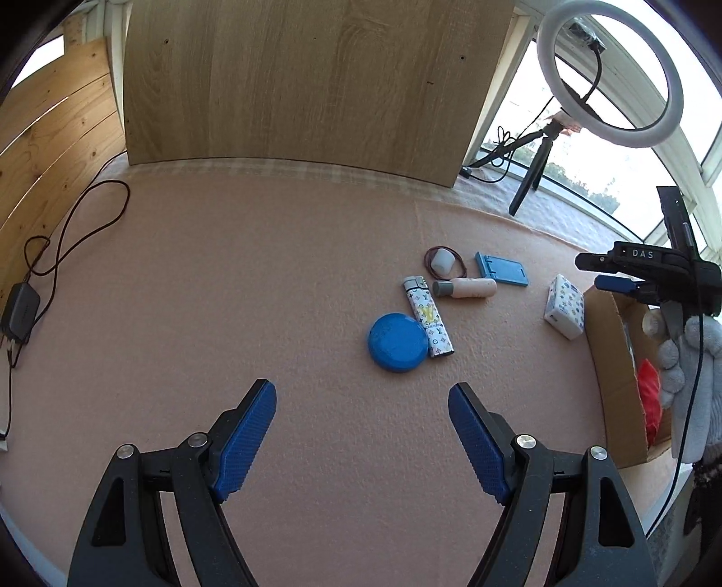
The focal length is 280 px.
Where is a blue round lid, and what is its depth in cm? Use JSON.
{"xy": [397, 339], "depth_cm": 22.0}
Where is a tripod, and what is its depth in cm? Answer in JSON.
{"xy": [553, 129], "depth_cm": 31.3}
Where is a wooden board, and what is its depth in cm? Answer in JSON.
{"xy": [372, 84], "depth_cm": 27.2}
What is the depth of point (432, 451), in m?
0.191
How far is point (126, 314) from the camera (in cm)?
19.1
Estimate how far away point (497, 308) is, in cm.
27.8
